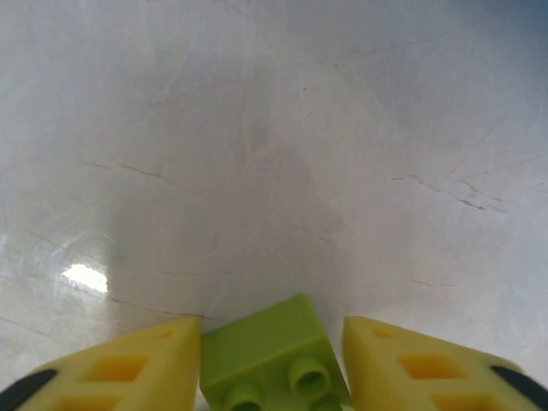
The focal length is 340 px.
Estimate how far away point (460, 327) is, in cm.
10.9
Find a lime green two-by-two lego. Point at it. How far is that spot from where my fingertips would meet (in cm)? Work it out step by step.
Where the fingertips would meet: pixel (272, 333), depth ≈ 9.3 cm
Lime green two-by-two lego: pixel (274, 356), depth ≈ 7.9 cm
Forward = object depth - fingertip depth = 7.9 - 9.3 = -1.4 cm
Right of the fingertips ≈ 0.0 cm
Down from the fingertips ≈ 0.0 cm
Straight-line distance = sqrt(forward^2 + right^2 + down^2) = sqrt((-1.4)^2 + 0.0^2 + 0.0^2) = 1.4 cm
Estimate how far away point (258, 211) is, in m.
0.086
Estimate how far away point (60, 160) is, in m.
0.075
